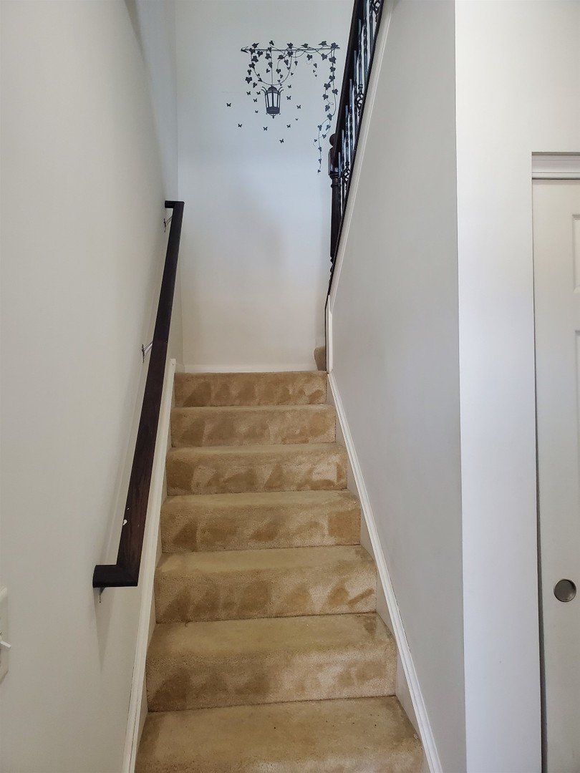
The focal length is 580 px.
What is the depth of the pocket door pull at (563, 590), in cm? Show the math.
Edge pixels: (565, 578), (565, 603)
Actual size ≈ 6.4 cm
Size in the image = 603 - 578 = 25 px
Distance from the camera = focal length · actual size / size in the image = 580 · 6.4 / 25 = 148.5 cm
